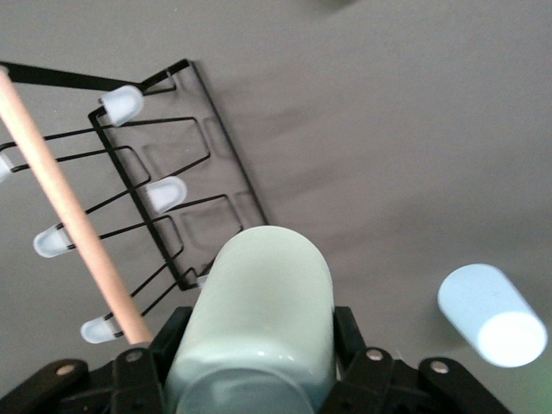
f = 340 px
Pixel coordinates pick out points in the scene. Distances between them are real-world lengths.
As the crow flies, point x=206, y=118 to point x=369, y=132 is 17cm.
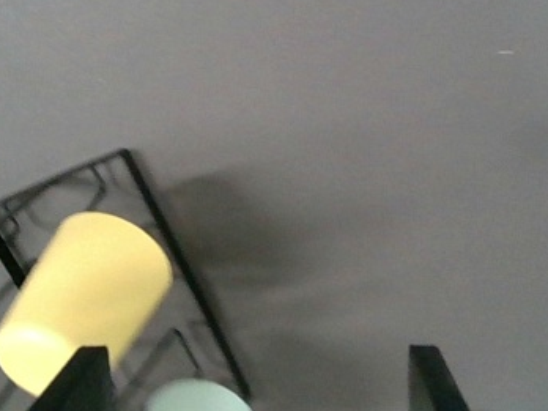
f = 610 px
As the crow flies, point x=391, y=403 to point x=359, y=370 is 4cm.
